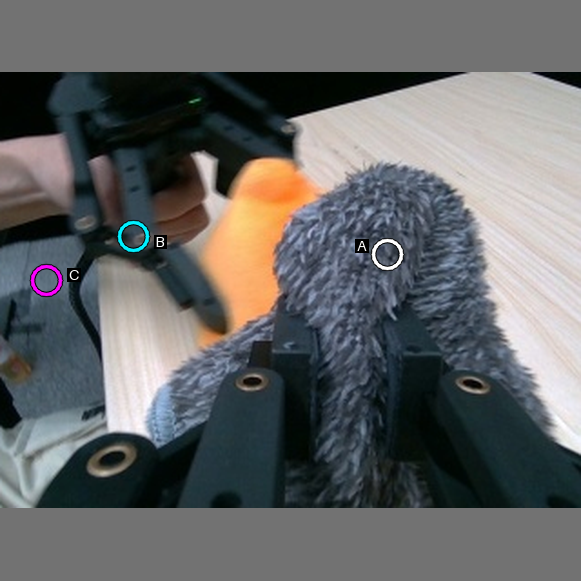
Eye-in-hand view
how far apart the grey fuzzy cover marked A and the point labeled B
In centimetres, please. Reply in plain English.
Estimated: 11.1 cm.
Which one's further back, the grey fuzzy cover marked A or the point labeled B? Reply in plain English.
The point labeled B, I'd say.
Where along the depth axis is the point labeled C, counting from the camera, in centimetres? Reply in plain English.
Depth: 143.6 cm.
